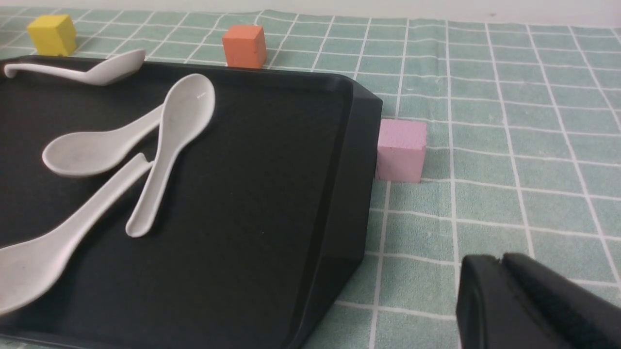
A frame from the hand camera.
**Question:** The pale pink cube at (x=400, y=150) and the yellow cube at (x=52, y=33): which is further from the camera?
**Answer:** the yellow cube

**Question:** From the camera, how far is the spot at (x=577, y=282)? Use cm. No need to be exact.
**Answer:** 27 cm

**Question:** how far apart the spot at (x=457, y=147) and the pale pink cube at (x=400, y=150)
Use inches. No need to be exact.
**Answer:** 3 in

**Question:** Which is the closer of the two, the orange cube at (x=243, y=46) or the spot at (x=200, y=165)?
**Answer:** the spot at (x=200, y=165)

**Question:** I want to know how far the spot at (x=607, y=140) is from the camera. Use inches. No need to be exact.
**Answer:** 14 in

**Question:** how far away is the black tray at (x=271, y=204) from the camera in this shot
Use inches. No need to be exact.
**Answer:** 13 in

